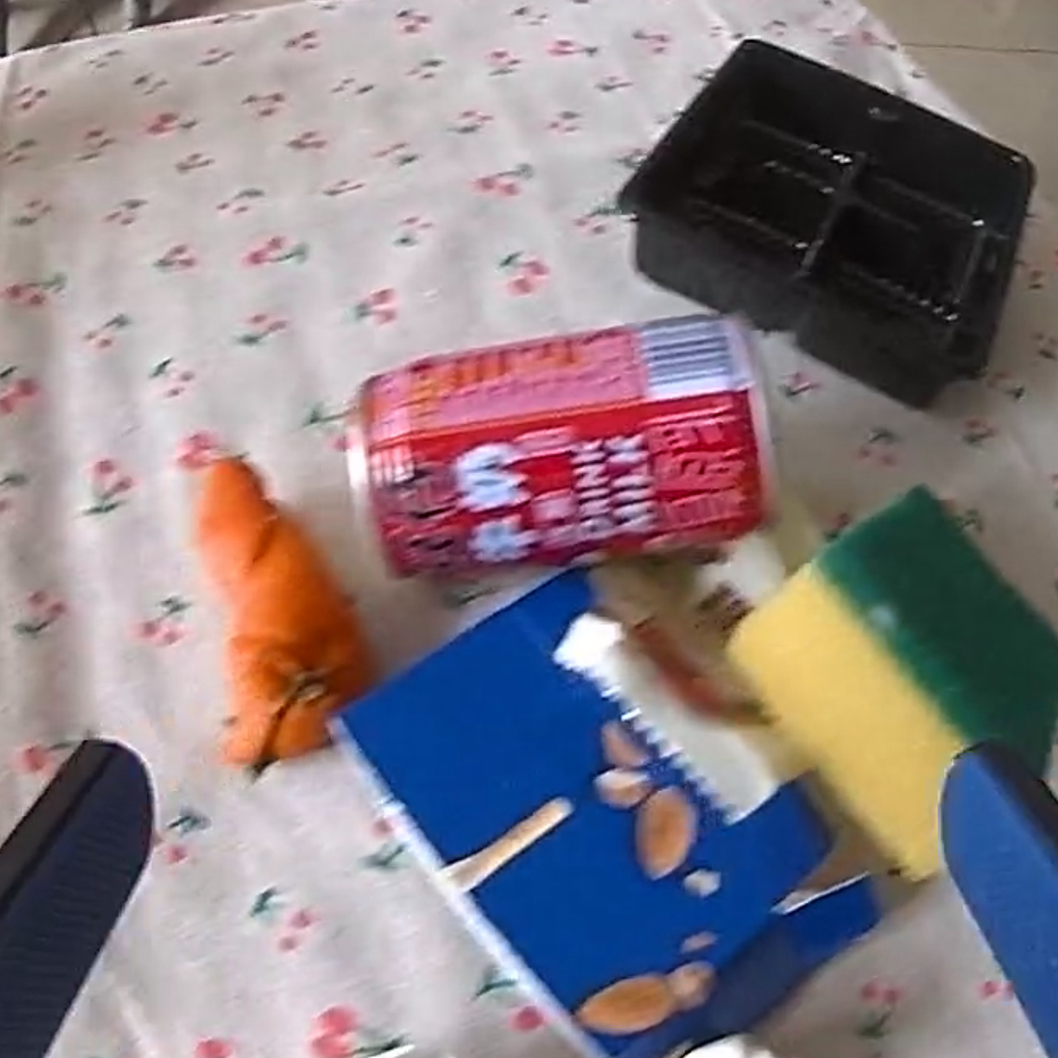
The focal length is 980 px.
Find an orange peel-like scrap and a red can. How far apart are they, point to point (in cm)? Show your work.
Orange peel-like scrap: pixel (275, 619), depth ≈ 20.4 cm
Red can: pixel (562, 470), depth ≈ 19.5 cm
Difference across the image ≈ 6.9 cm
Depth difference = 20.4 − 19.5 = 0.9 cm
Distance = √(difference across the image² + depth difference²) = √(6.9² + 0.9²) = 7.0 cm
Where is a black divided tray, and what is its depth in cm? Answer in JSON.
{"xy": [831, 212], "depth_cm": 28.1}
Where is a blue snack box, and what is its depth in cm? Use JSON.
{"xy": [600, 850], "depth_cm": 18.3}
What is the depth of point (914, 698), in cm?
15.2
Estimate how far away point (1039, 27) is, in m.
1.10
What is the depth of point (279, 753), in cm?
20.0
